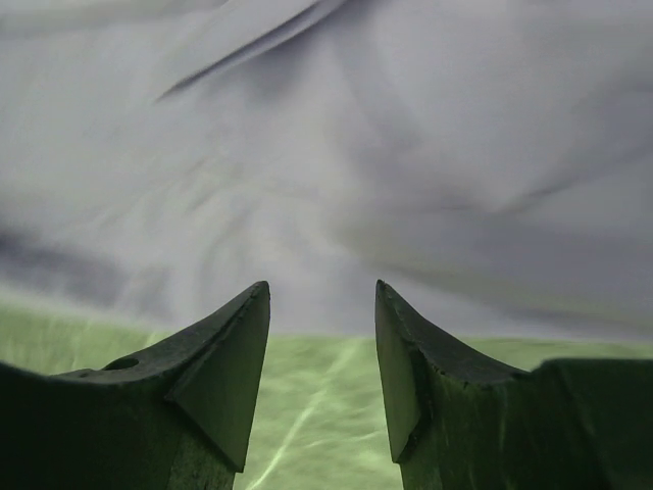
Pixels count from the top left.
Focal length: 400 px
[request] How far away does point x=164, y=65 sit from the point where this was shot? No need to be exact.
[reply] 7 inches.
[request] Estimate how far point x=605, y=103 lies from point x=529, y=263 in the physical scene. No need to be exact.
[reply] 3 inches.
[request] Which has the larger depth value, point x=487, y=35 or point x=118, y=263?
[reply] Point x=118, y=263.
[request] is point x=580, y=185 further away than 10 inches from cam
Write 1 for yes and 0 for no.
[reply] 0
